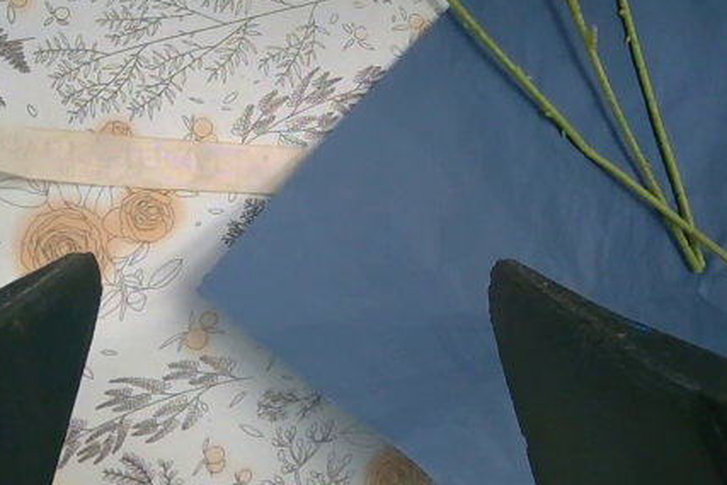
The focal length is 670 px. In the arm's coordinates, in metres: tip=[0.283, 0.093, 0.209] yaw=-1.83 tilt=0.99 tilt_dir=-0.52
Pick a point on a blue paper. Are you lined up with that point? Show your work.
Blue paper: at (358, 278)
Spot straight below the gripper: (154, 249)
Offset right in the image: about 0.106 m
Offset up in the image: about -0.015 m
Image right, in the arm's axes = (cos(yaw), sin(yaw)) = (cos(-1.83), sin(-1.83)) = (-0.256, -0.967)
Image up, in the arm's axes = (-sin(yaw), cos(yaw)) = (0.967, -0.256)
Move = offset right * image right + offset up * image up = 0.106 * (-0.256, -0.967) + (-0.015) * (0.967, -0.256) = (-0.042, -0.099) m
Target = tip + move = (0.283, 0.093) + (-0.042, -0.099) = (0.241, -0.006) m
Length of the move = sqrt((-0.042)^2 + (-0.099)^2) = 0.108 m
Lined up (within 0.02 m)? 0.108 >= 0.02, so no
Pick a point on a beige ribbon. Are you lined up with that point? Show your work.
Beige ribbon: at (51, 155)
Spot straight below the gripper: (154, 249)
Offset right in the image: about -0.049 m
Offset up in the image: about 0.045 m
Image right, in the arm's axes = (cos(yaw), sin(yaw)) = (cos(-1.83), sin(-1.83)) = (-0.256, -0.967)
Image up, in the arm's axes = (-sin(yaw), cos(yaw)) = (0.967, -0.256)
Move = offset right * image right + offset up * image up = -0.049 * (-0.256, -0.967) + 0.045 * (0.967, -0.256) = (0.056, 0.036) m
Target = tip + move = (0.283, 0.093) + (0.056, 0.036) = (0.339, 0.129) m
Length of the move = sqrt(0.056^2 + 0.036^2) = 0.067 m
Lined up (within 0.02 m)? 0.067 >= 0.02, so no
